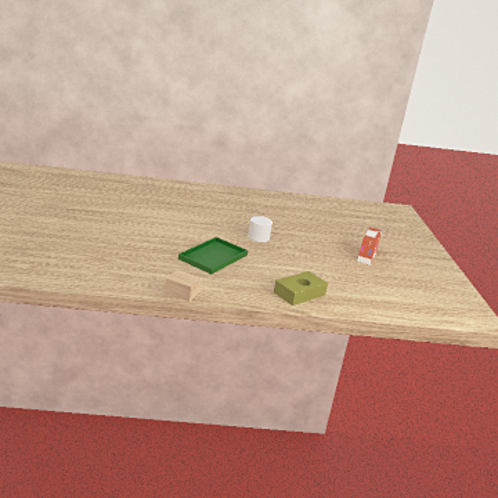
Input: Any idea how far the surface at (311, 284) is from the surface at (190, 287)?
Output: 20.2cm.
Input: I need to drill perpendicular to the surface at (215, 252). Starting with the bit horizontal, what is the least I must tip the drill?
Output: 90°.
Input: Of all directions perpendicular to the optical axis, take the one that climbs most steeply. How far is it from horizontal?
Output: 65°.
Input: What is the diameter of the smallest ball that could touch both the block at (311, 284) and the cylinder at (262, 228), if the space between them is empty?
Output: 15.7cm.
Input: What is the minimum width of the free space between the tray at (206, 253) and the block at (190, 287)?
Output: 6.4cm.
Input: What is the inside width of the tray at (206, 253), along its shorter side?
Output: 6.8cm.
